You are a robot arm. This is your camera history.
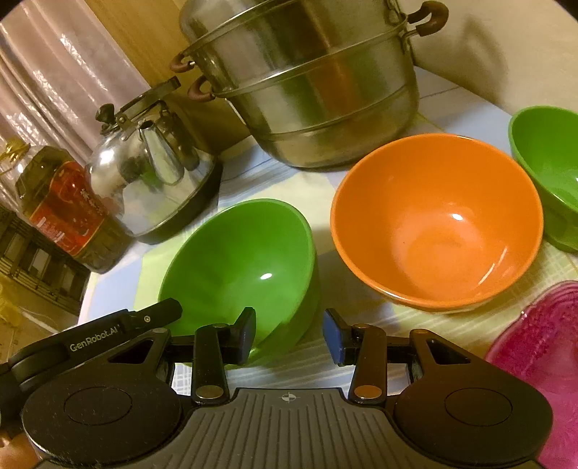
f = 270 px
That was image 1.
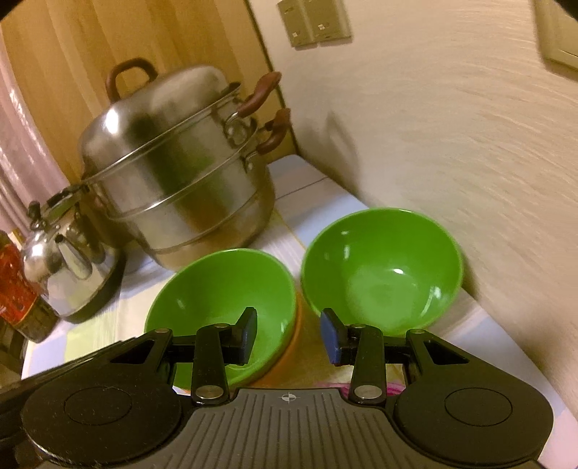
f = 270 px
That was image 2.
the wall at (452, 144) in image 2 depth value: 203 millimeters
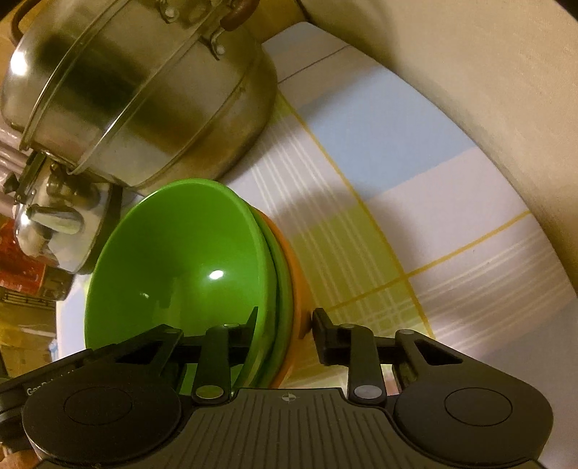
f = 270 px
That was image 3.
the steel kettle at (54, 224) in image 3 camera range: 292 millimeters
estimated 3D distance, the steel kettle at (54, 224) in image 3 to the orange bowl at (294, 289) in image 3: 395 millimeters
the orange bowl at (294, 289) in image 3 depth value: 119 millimeters
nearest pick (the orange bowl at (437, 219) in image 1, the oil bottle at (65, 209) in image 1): the orange bowl
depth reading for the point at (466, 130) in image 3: 193 millimeters
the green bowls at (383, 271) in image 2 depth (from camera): 292 millimeters
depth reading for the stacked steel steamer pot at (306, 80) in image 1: 238 millimeters
